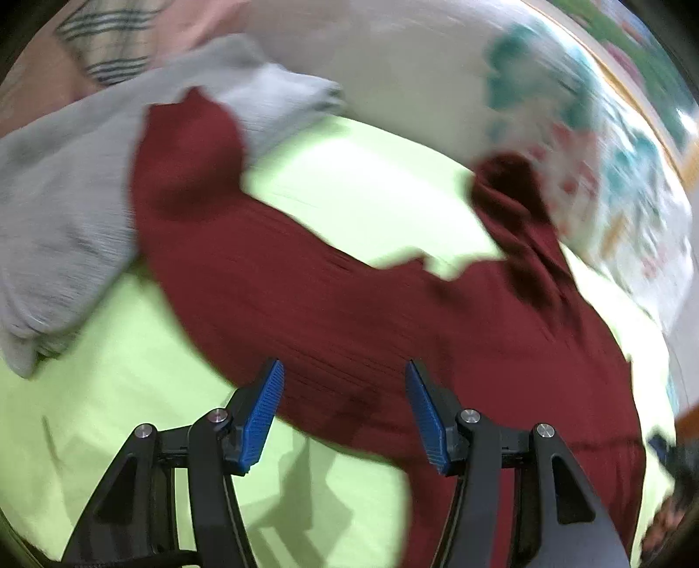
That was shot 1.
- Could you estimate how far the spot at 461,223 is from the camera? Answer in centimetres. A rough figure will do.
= 30
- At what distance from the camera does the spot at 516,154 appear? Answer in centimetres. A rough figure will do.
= 29
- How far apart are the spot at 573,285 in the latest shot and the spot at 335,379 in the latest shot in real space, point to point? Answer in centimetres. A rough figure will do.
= 37
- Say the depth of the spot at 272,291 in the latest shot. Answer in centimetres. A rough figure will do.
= 17
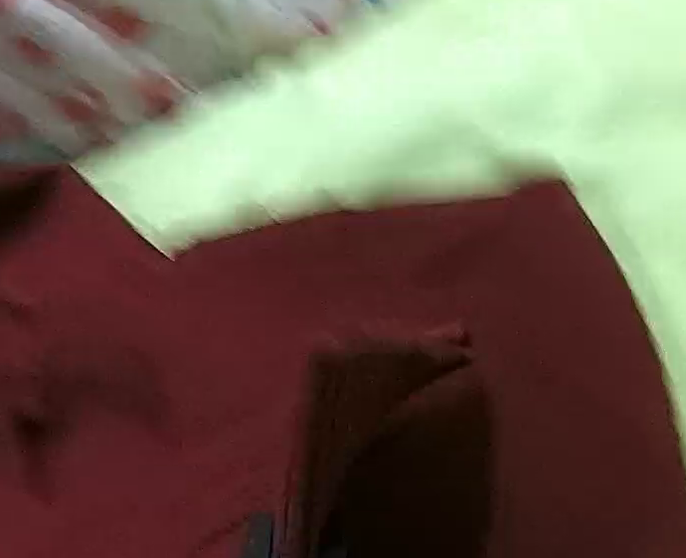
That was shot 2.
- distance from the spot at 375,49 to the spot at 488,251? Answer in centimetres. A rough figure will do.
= 19
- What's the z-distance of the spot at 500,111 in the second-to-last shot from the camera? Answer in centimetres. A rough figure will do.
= 29
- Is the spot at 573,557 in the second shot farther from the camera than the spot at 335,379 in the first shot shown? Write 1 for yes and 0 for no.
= 0
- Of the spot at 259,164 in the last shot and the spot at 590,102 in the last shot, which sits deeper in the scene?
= spot at 259,164 in the last shot
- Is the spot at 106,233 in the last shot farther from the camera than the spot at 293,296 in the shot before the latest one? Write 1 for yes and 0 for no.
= 1
